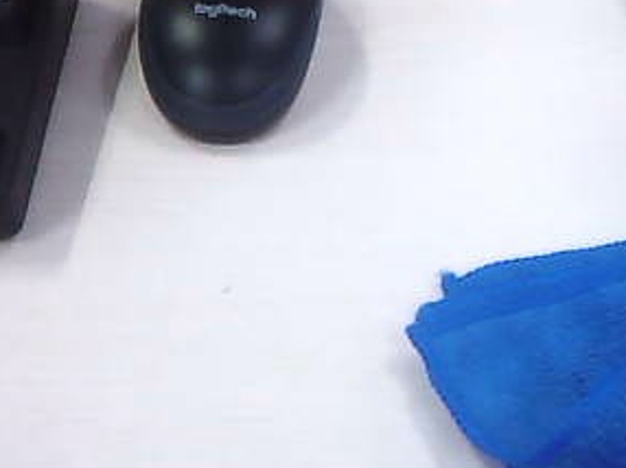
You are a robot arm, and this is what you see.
Q: Give me the direct distance from the surface at [265, 204] to the surface at [211, 324]. Use m. No need to be exact. Return JSON.
A: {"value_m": 0.05}
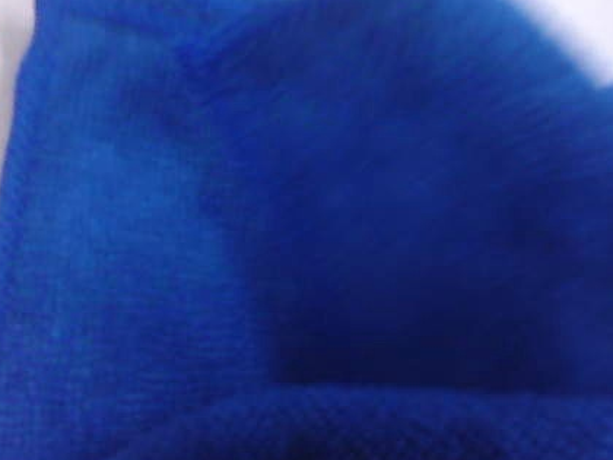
Q: Give me the direct distance from the surface at [250, 59] to the surface at [121, 330]. Use m. No need to be exact. Return JSON.
A: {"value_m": 0.06}
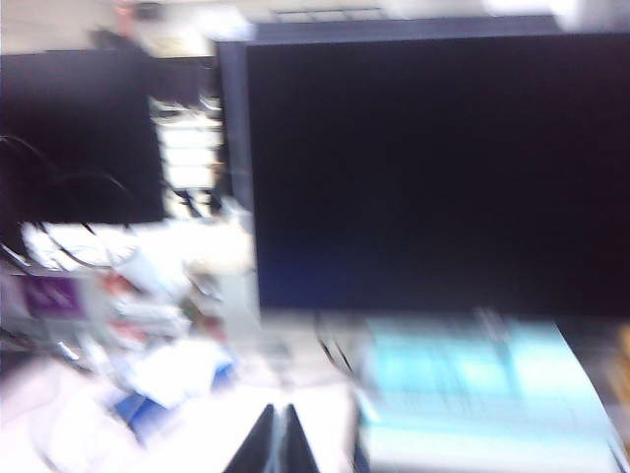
Q: Give me the direct distance from the surface at [135, 51] to the surface at [160, 299]. Use m. No need to be exact. Return JSON.
A: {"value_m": 0.44}
